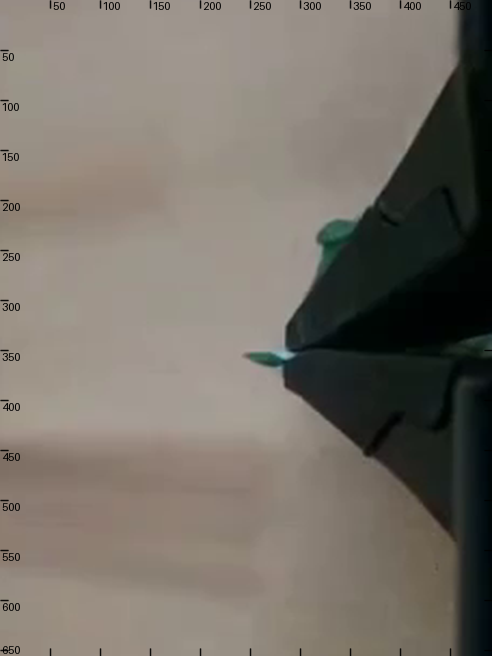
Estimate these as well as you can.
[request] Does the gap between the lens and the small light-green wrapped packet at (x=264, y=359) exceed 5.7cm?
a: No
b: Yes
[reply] b
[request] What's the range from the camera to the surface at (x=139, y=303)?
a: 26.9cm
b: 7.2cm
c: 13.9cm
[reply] c
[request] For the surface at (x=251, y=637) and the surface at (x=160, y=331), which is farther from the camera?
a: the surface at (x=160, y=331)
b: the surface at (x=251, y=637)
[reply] a
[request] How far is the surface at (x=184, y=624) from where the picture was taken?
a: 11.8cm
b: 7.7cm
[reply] a
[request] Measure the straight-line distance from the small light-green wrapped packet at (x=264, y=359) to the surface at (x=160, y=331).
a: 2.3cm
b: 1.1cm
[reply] a
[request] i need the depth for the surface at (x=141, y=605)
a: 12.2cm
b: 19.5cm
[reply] a
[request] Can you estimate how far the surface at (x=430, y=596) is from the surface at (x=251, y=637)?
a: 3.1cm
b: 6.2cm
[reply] a
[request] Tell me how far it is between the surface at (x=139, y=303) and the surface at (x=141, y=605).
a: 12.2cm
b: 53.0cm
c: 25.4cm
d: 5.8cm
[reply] d
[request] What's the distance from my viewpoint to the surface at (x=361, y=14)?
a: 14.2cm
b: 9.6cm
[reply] a
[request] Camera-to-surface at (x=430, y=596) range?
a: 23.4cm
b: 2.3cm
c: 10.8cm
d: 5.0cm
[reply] c
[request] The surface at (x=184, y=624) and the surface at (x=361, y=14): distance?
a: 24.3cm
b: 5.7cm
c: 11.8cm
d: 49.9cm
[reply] c
